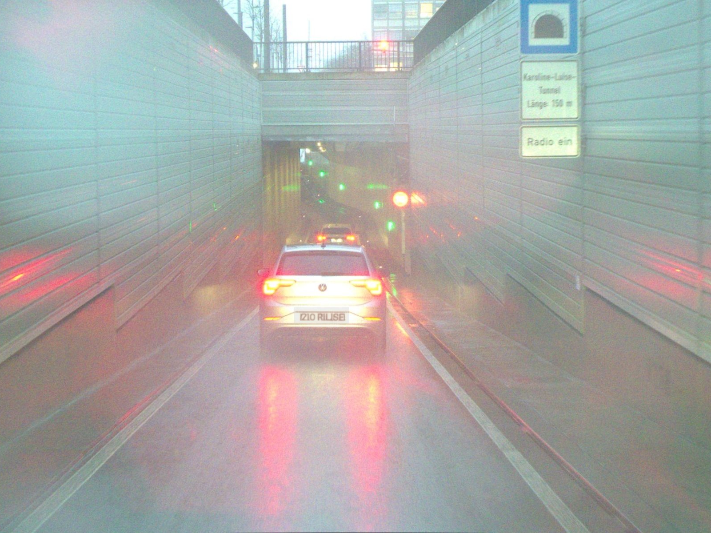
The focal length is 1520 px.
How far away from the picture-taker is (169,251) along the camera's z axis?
20.0 meters

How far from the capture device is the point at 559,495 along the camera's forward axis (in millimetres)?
8936

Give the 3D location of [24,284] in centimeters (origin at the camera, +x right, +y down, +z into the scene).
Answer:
(-237, 13, 1090)

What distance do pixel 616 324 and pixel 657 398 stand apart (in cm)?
241

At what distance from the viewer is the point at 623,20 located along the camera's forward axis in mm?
14822

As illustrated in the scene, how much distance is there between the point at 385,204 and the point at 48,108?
416 cm

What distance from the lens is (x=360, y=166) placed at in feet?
49.7

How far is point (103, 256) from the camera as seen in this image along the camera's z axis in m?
14.6

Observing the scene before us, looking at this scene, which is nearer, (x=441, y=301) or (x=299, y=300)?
(x=441, y=301)

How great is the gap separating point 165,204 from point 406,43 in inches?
223

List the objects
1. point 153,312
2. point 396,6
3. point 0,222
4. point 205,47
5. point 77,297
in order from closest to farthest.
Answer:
point 0,222
point 77,297
point 396,6
point 153,312
point 205,47

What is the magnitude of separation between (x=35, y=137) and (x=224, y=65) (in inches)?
720

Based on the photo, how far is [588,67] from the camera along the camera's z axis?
14954 mm

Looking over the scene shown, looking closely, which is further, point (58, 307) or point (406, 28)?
point (406, 28)

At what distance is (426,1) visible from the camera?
14.9 metres

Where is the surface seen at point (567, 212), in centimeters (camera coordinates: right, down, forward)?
(241, -61, 1734)

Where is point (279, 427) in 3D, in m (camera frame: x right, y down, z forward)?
(-0.95, 2.01, 19.09)

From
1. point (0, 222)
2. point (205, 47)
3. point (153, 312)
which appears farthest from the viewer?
point (205, 47)

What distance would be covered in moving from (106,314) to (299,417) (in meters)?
4.80

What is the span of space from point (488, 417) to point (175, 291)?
8.40m

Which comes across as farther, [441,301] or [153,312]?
[153,312]

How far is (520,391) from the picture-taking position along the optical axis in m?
15.0

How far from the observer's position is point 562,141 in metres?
15.0
